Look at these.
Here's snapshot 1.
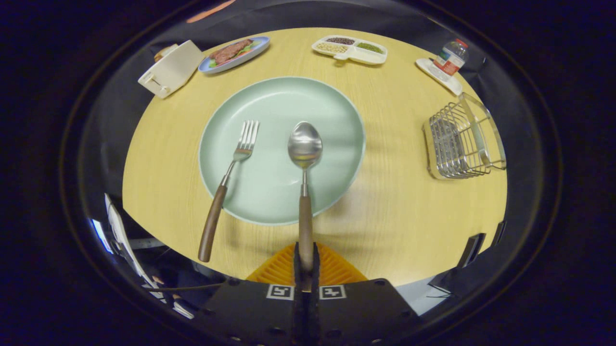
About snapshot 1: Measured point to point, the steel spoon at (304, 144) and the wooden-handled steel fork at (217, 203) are 0.12 m apart.
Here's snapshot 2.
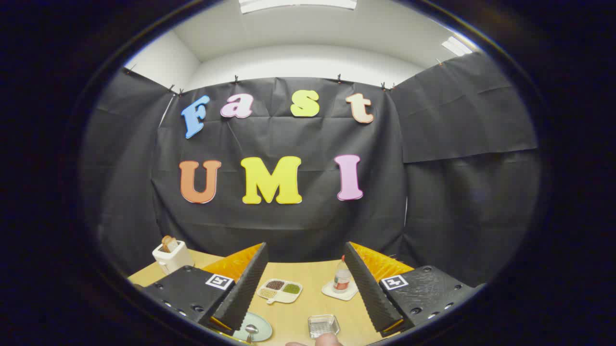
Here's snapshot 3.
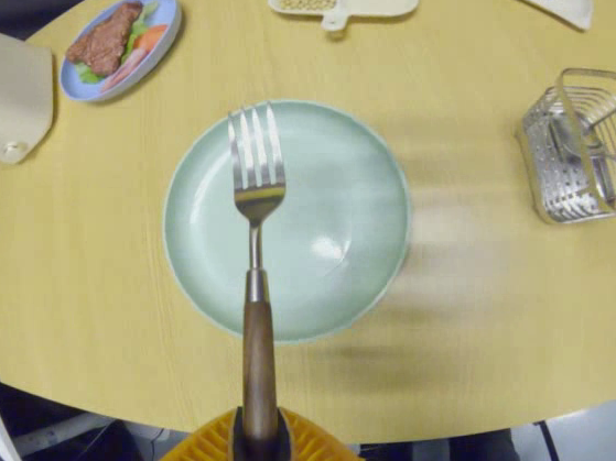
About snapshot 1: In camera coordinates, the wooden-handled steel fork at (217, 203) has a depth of 0.13 m.
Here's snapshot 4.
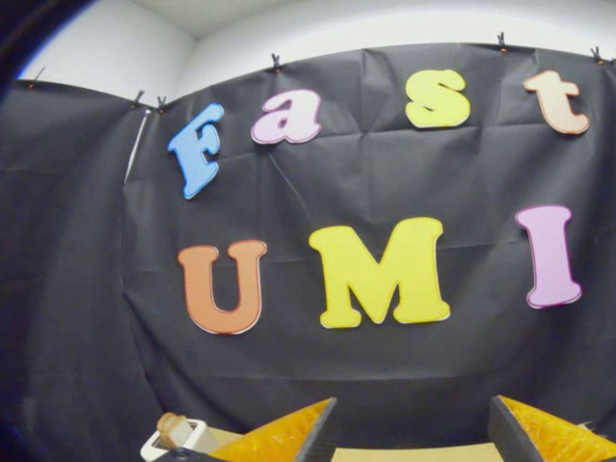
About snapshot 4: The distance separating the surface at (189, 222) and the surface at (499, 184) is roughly 0.95 m.
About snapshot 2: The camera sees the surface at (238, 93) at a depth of 0.88 m.
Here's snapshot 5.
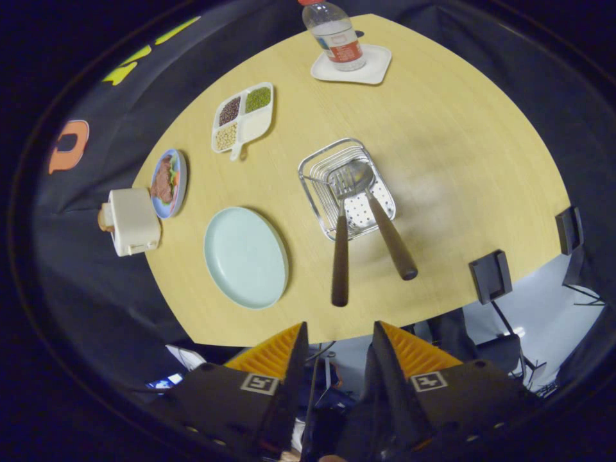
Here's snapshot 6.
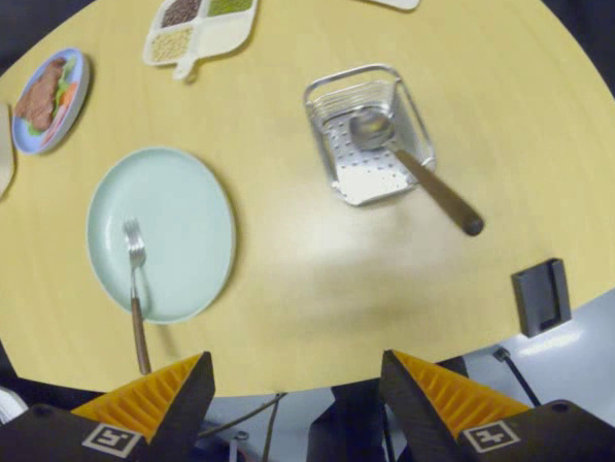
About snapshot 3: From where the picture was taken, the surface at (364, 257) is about 0.26 m away.
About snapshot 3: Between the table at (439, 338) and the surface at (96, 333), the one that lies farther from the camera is the surface at (96, 333).
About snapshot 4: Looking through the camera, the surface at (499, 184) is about 0.69 m away.
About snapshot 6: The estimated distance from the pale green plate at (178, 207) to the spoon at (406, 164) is 0.24 m.
